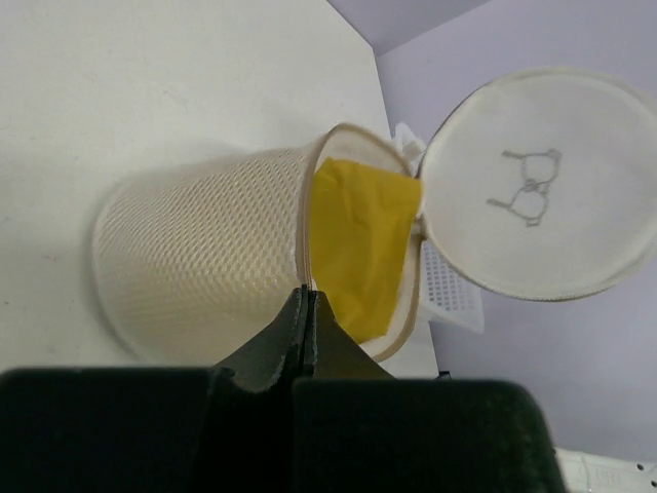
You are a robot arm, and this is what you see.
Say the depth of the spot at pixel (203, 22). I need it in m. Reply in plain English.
The spot at pixel (203, 22) has a depth from the camera of 0.409 m.
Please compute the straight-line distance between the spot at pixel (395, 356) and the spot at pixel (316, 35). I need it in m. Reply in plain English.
In the real scene, the spot at pixel (395, 356) and the spot at pixel (316, 35) are separated by 0.524 m, point to point.
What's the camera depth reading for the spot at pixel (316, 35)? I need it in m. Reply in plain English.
In camera coordinates, the spot at pixel (316, 35) has a depth of 0.636 m.
